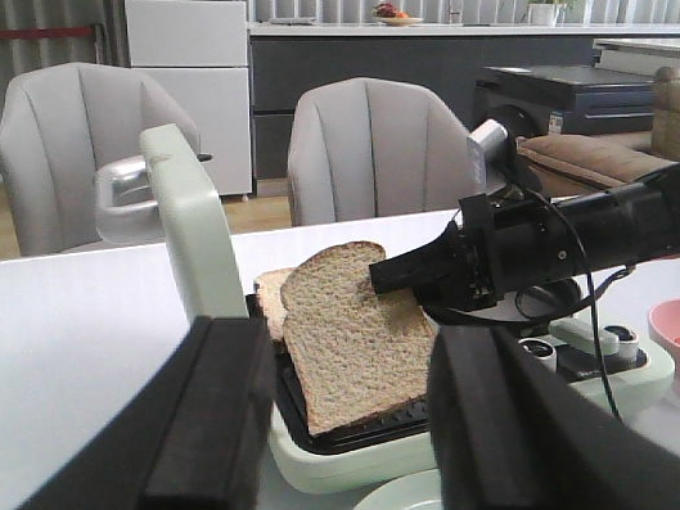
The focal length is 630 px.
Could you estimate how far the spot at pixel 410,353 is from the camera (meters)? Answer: Depth: 0.452 m.
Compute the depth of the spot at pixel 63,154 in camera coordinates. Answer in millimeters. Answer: Maybe 1610 mm.
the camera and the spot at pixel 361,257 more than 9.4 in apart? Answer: Yep
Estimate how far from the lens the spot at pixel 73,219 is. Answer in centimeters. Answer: About 165.8 cm.
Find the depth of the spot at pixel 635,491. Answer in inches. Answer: Around 2.5 in.
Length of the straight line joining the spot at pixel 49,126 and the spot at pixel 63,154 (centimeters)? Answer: Around 7.6 cm, point to point.
